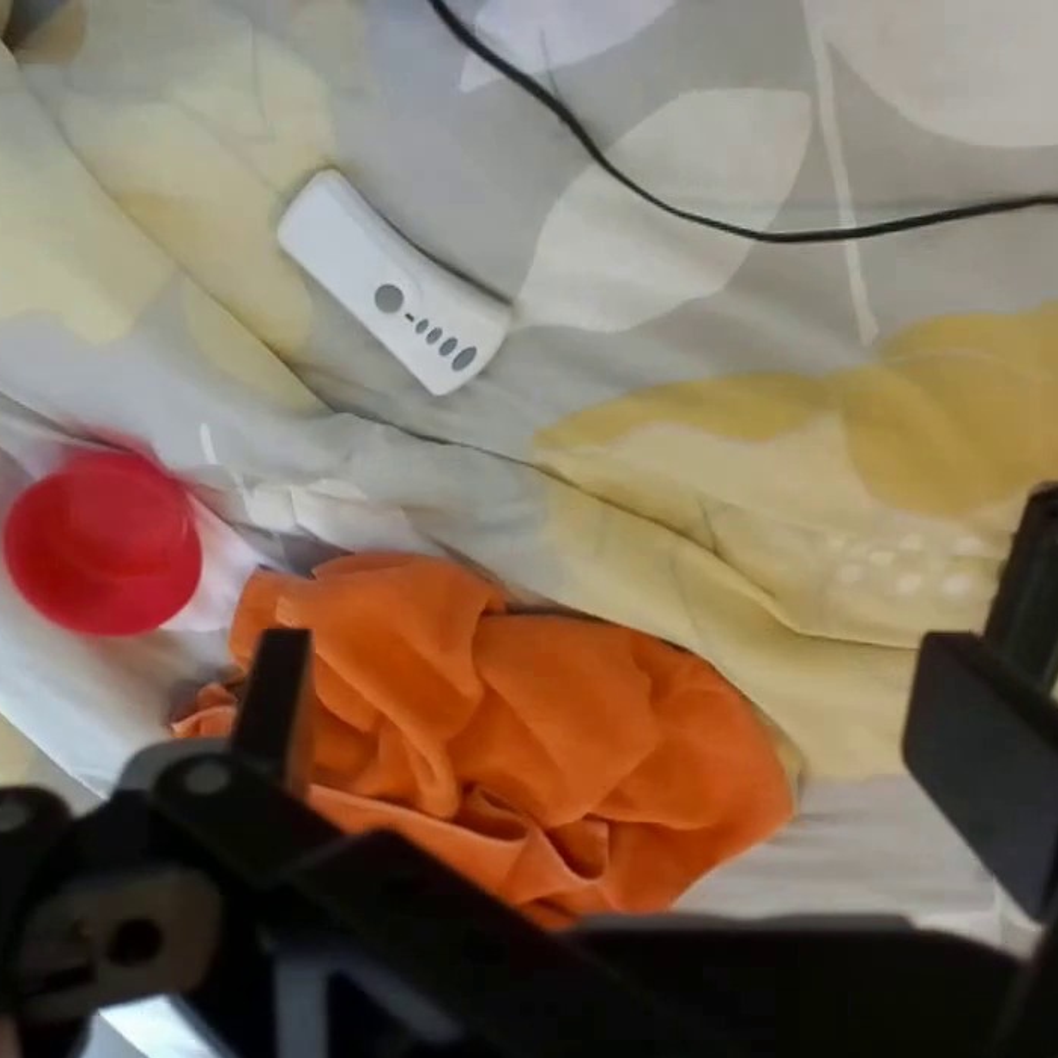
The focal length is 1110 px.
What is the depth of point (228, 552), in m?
0.70
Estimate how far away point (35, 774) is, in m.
0.79
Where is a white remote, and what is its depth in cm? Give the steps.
Position in the image: (431, 315)
Edge pixels: (289, 206), (486, 363)
Size in pixels = √((486 − 289)² + (363 − 206)²) = 252 px
Actual size ≈ 13.0 cm
Distance from the camera = focal length × actual size / size in pixels = 1110 × 13.0 / 252 = 57.3 cm
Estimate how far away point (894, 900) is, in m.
0.82
